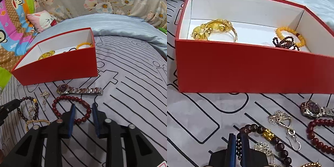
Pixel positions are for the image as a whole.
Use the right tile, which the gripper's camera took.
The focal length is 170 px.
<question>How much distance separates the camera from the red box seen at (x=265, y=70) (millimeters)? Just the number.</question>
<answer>166</answer>
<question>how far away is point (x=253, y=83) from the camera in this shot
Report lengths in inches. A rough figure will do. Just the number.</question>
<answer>7</answer>
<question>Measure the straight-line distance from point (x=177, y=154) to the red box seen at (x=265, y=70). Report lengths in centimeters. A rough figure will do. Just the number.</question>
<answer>12</answer>
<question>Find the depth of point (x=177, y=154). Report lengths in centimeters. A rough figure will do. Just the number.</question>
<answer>12</answer>
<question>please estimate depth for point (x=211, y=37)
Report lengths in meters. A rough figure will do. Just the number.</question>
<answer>0.25</answer>
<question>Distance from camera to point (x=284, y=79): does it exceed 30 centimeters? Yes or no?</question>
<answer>no</answer>
